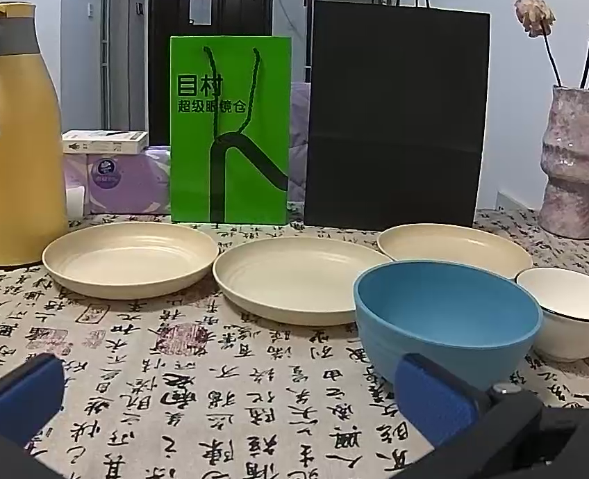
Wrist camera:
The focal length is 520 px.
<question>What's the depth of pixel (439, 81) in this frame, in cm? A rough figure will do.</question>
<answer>70 cm</answer>
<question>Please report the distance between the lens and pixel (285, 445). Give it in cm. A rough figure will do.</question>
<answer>33 cm</answer>
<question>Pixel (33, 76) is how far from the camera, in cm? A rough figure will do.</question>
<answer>53 cm</answer>
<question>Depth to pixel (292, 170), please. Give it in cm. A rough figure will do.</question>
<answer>83 cm</answer>
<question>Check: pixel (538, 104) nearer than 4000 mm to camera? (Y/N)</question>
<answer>Y</answer>
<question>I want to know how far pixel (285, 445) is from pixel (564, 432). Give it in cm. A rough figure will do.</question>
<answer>27 cm</answer>
